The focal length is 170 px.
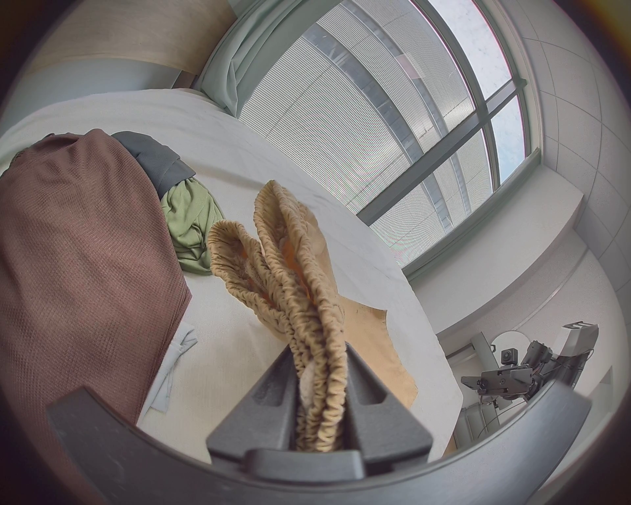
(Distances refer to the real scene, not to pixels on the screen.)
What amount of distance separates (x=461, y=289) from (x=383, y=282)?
61.39 inches

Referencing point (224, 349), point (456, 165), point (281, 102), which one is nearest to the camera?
point (224, 349)

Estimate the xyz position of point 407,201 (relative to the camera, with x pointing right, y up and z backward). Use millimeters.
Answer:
(827, 467, -1397)

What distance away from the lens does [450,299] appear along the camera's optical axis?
1561 mm

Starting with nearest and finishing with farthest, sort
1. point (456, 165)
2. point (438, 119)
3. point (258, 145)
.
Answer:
point (258, 145) → point (438, 119) → point (456, 165)

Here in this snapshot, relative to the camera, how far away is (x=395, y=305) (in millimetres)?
628

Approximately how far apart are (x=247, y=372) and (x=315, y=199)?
0.691 metres

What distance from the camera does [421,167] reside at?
118.6 cm

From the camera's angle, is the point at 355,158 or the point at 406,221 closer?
the point at 355,158

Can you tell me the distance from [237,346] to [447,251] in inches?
88.34

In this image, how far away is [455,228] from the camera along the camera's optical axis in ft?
5.168

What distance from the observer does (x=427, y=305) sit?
1.719 metres

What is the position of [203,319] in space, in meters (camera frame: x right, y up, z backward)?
(-0.122, -0.072, -0.158)

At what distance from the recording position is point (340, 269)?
0.469 meters

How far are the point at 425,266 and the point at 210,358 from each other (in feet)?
7.250

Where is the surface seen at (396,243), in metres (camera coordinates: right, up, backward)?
(0.854, 0.107, -1.708)

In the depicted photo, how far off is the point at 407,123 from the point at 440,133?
1.203ft

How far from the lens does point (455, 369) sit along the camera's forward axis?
60.92 inches

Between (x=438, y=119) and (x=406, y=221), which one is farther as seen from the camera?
(x=406, y=221)

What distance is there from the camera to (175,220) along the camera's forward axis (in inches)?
6.39

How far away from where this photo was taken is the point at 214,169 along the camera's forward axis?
0.315 meters

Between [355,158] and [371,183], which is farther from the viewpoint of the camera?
[371,183]

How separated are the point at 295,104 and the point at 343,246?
0.919 meters
